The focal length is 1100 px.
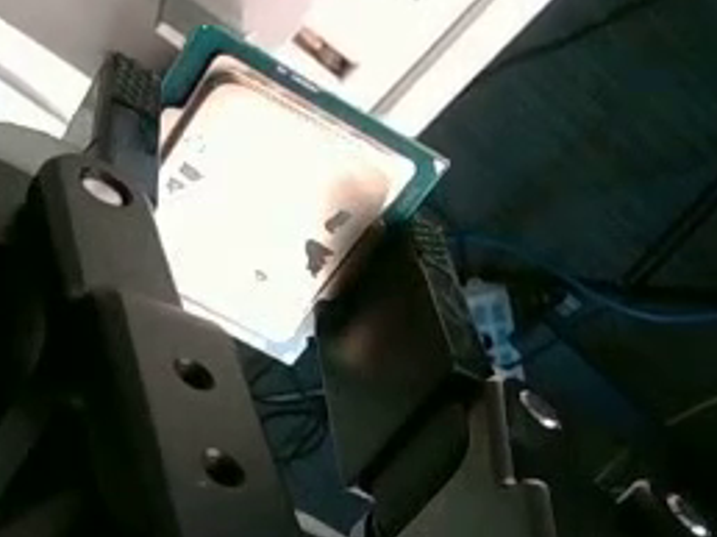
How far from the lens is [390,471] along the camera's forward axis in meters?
0.137

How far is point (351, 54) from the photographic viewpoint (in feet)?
1.365

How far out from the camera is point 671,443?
1628 mm

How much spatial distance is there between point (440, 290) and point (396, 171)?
1.7 cm

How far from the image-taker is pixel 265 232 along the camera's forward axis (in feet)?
0.493

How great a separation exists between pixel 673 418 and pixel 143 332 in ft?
5.220

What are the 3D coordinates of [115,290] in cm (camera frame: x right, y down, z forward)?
(-2.1, 0.2, 9.3)

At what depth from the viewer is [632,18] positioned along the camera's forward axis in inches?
51.10

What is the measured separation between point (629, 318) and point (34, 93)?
3.900 ft

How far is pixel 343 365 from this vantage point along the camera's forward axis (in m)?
0.152

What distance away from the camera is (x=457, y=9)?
0.411 metres

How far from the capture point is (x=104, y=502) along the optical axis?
3.13 inches

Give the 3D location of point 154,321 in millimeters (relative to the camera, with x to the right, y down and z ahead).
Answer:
(-17, 4, 92)

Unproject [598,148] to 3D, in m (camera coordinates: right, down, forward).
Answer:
(0.279, -0.140, 1.376)

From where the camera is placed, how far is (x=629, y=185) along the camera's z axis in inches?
55.15

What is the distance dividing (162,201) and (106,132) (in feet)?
0.065

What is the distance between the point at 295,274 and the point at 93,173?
0.155 feet

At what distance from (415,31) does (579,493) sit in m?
0.320
